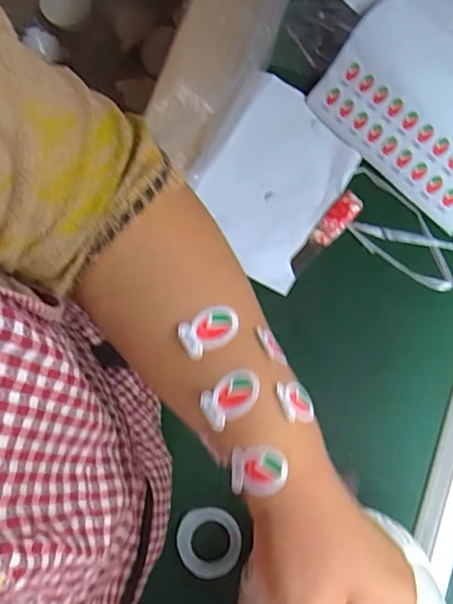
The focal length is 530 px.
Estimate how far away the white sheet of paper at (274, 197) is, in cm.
59.0
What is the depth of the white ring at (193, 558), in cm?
48.9
